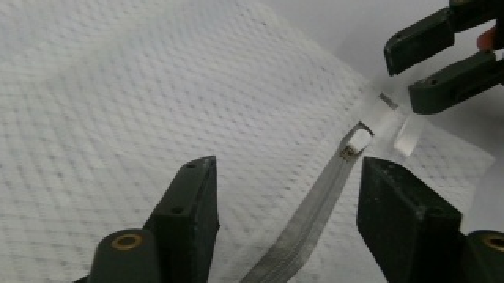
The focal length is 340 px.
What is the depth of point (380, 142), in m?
0.21
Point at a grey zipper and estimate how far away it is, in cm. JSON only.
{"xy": [284, 260], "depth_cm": 15.5}
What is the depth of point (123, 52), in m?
0.18
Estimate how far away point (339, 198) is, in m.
0.18
